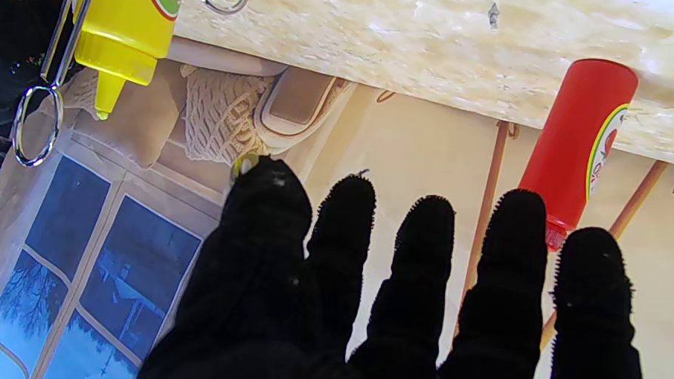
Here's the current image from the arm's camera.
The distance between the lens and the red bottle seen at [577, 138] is 27.1 centimetres.
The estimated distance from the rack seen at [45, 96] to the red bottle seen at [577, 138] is 31.8 centimetres.
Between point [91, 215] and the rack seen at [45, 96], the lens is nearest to the rack seen at [45, 96].
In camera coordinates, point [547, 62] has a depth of 30.1 centimetres.
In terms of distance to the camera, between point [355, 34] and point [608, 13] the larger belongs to point [355, 34].
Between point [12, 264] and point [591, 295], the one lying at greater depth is point [12, 264].
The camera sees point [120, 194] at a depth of 72.3 centimetres.
